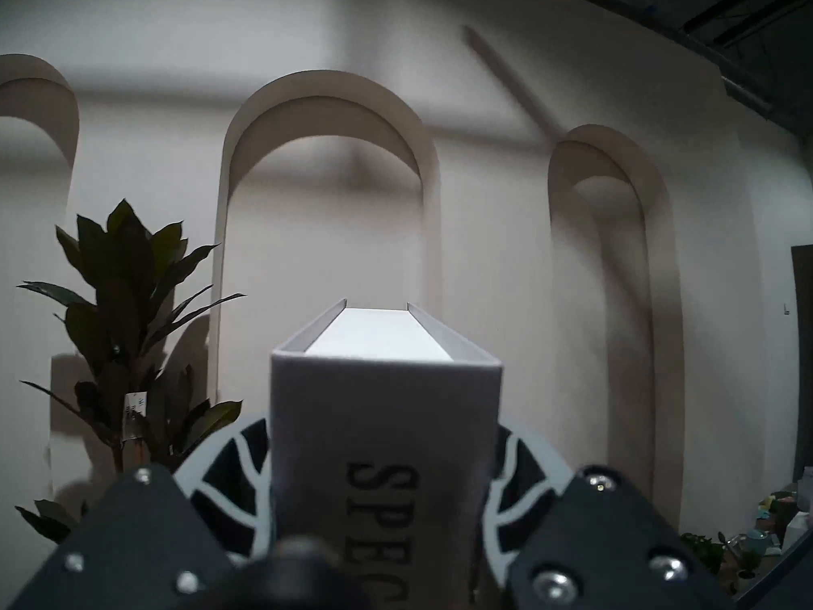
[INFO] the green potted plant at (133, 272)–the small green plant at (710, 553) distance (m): 2.453
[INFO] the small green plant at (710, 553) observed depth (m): 1.380
